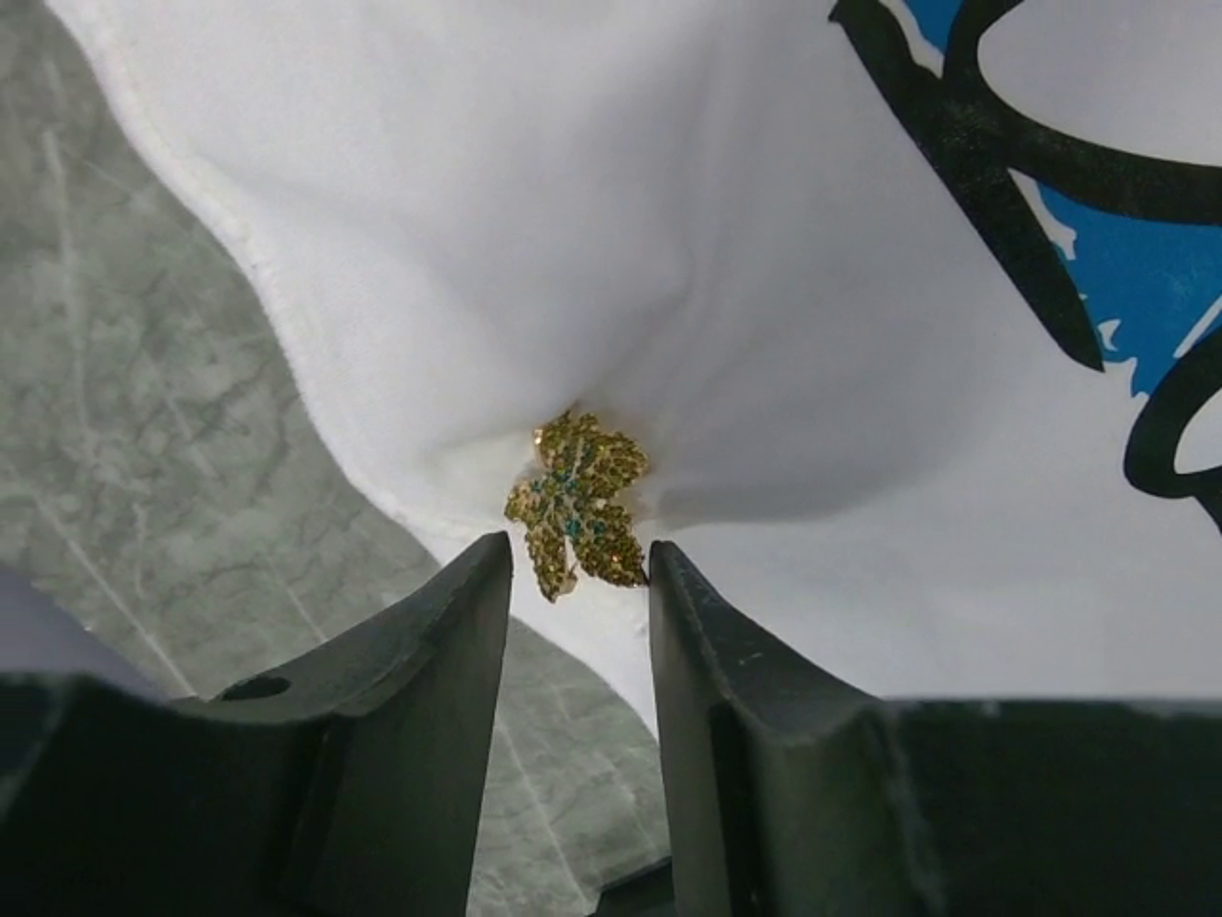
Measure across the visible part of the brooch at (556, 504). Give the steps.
Physical span: about 2.7 cm
Opposite edges: (506, 504), (627, 506)
Apparent span = sqrt((627 - 506)^2 + (506 - 504)^2) = 121 px
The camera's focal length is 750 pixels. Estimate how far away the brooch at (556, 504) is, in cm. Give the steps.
Depth = focal length * physical span / apparent span = 750 * 2.7 / 121 = 16.7 cm
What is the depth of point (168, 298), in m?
0.171
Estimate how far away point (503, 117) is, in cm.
13.0
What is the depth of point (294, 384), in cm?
17.7
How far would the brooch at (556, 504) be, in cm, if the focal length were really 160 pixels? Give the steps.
Depth = focal length * physical span / apparent span = 160 * 2.7 / 121 = 3.6 cm
